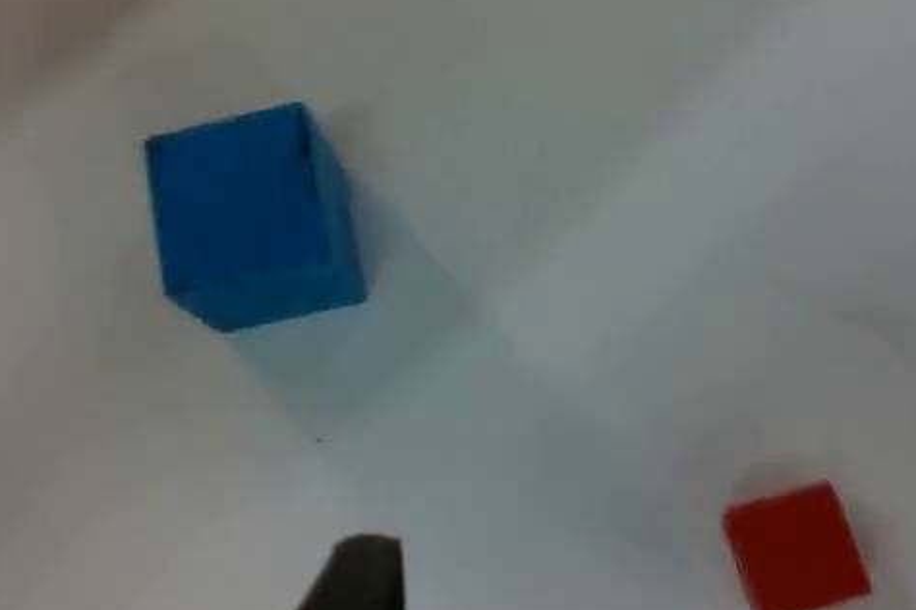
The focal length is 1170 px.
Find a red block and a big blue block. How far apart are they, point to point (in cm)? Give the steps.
Red block: pixel (795, 549), depth ≈ 31.0 cm
Big blue block: pixel (250, 215), depth ≈ 32.1 cm
Gap in the image plane ≈ 17.0 cm
Depth gap = 32.1 − 31.0 = 1.1 cm
Total distance = √(gap in the image plane² + depth gap²) = √(17.0² + 1.1²) = 17.0 cm
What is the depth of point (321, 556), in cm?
35.2
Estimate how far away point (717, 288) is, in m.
0.361
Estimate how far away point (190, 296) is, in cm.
32.3
